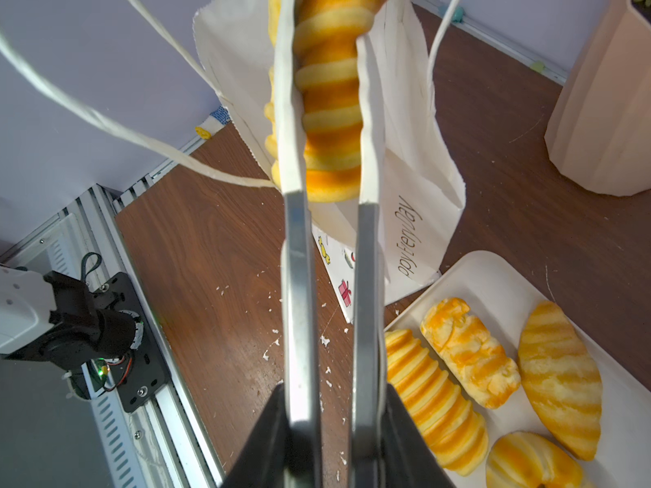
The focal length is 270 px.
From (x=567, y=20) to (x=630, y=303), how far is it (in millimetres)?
415

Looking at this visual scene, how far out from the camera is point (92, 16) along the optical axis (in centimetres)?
40.5

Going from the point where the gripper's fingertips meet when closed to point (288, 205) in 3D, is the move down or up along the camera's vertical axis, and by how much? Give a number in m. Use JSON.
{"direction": "up", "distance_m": 0.062}

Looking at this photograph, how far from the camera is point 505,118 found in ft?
1.497

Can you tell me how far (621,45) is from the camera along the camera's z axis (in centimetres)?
27.5

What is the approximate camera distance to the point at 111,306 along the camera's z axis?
0.446 metres

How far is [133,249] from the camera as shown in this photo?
1.639 ft

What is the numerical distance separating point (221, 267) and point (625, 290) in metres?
0.548

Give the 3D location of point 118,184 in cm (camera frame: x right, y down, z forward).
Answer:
(-44.6, -12.0, 57.9)

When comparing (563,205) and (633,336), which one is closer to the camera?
(633,336)

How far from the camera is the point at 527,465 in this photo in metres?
0.279

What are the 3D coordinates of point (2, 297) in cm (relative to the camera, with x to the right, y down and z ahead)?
(-31.2, 4.8, 25.8)

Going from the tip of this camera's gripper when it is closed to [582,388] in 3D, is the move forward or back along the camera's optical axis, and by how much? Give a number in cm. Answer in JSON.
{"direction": "forward", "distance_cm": 19.0}

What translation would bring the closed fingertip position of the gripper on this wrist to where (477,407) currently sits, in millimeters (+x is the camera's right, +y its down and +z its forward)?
(177, 131, 236)

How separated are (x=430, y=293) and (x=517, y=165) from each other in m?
0.230

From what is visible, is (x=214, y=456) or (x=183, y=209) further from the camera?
(x=183, y=209)

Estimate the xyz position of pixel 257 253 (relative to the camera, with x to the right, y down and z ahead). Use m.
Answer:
(-0.113, 0.015, 0.453)

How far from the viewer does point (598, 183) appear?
373mm

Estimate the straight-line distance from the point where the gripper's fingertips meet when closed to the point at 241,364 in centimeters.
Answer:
33.4

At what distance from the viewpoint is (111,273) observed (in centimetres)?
48.3

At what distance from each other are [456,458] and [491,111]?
47.8cm

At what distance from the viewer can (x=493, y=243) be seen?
15.21 inches

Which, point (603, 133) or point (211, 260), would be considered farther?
point (211, 260)

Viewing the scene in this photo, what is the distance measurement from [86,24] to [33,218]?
1.183ft

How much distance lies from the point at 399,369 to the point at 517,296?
0.583 feet
